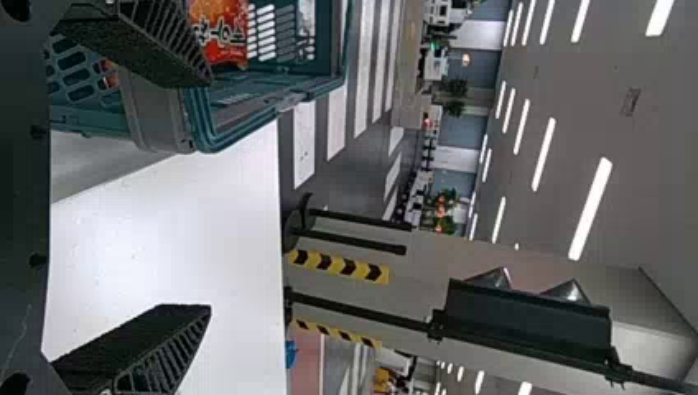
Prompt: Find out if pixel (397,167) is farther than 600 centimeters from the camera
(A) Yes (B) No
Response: A

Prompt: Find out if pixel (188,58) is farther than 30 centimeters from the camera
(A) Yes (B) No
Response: B

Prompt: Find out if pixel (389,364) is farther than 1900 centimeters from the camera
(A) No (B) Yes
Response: A

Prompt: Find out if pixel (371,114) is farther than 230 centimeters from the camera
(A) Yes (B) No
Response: A

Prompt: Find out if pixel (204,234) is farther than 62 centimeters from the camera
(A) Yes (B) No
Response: B

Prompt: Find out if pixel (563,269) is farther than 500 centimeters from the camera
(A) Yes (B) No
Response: B

